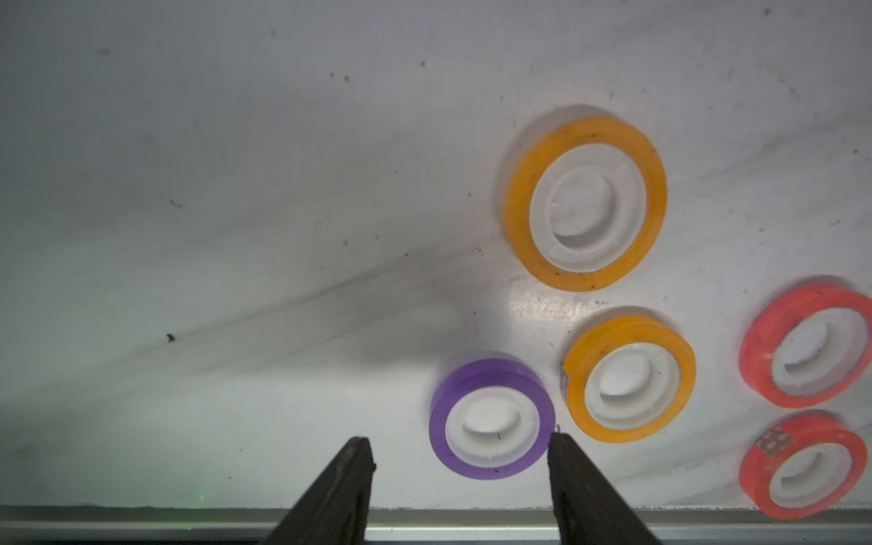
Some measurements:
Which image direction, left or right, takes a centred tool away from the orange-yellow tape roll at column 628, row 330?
left
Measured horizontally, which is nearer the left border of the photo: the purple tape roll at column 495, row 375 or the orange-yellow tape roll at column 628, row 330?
the purple tape roll
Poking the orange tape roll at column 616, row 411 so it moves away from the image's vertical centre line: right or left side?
left
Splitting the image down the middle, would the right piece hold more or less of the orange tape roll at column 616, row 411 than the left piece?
more
